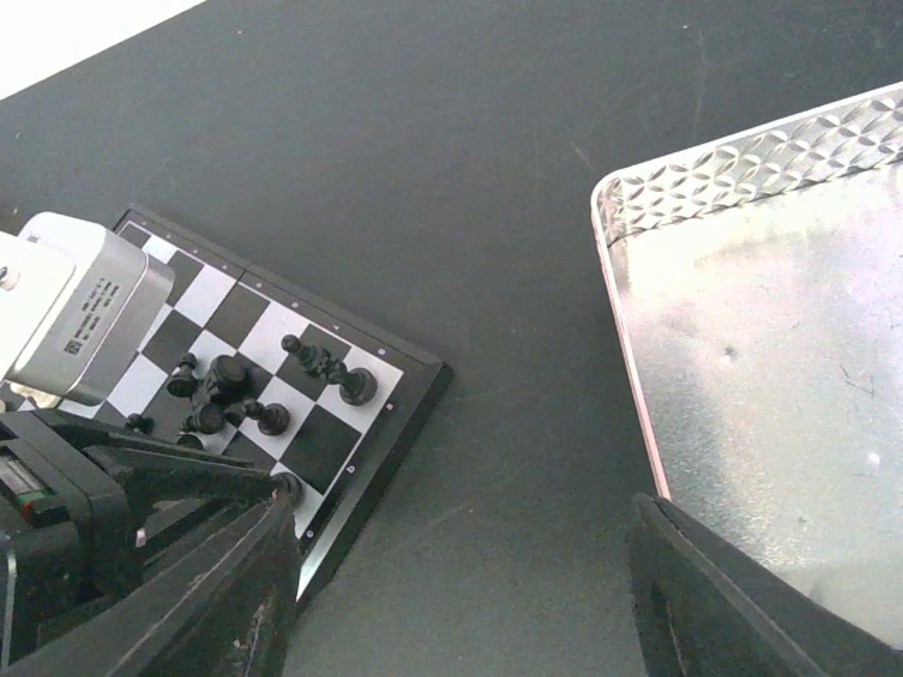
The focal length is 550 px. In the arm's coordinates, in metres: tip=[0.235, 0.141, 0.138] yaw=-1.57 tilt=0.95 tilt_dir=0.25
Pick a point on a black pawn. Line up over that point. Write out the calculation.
Black pawn: at (271, 416)
Going straight down, the gripper lands at: (576, 575)
Gap right in the image: about -0.128 m
Gap up in the image: about 0.068 m
Image right, in the arm's axes = (cos(yaw), sin(yaw)) = (cos(-1.57), sin(-1.57)) = (0.001, -1.000)
Image up, in the arm's axes = (-sin(yaw), cos(yaw)) = (1.000, 0.001)
Move = gap right * image right + gap up * image up = -0.128 * (0.001, -1.000) + 0.068 * (1.000, 0.001) = (0.068, 0.128) m
Goal = tip + move = (0.235, 0.141) + (0.068, 0.128) = (0.303, 0.269) m
Distance to move = sqrt(0.068^2 + 0.128^2) = 0.145 m
Lined up before moving (within 0.02 m)? 0.145 >= 0.02, so no
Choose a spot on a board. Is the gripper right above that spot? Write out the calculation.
Board: at (227, 306)
Going straight down, the gripper lands at: (576, 575)
Gap right in the image: about -0.176 m
Gap up in the image: about 0.140 m
Image right, in the arm's axes = (cos(yaw), sin(yaw)) = (cos(-1.57), sin(-1.57)) = (0.001, -1.000)
Image up, in the arm's axes = (-sin(yaw), cos(yaw)) = (1.000, 0.001)
Move = gap right * image right + gap up * image up = -0.176 * (0.001, -1.000) + 0.140 * (1.000, 0.001) = (0.140, 0.176) m
Goal = tip + move = (0.235, 0.141) + (0.140, 0.176) = (0.375, 0.317) m
Distance to move = sqrt(0.140^2 + 0.176^2) = 0.225 m
Lined up (within 0.02 m)? 0.225 >= 0.02, so no
